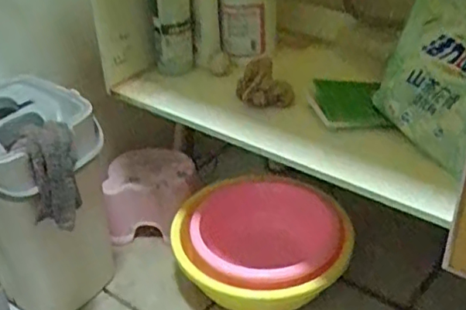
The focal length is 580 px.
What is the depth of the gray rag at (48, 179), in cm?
88.9
